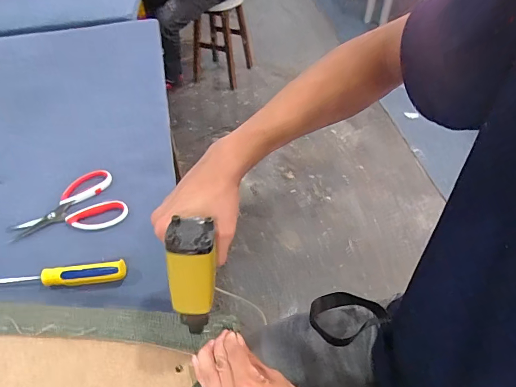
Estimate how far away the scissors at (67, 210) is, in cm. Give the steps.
Edges: (11, 231), (113, 181)
Actual span across the line of sight ~ 18.5 cm
Span in pixels = sqrt((113 - 11)**2 + (231 - 181)**2) = 114 px
Focal length ~ 370 px
Depth = focal length * actual span / span in pixels = 370 * 18.5 / 114 = 60.0 cm
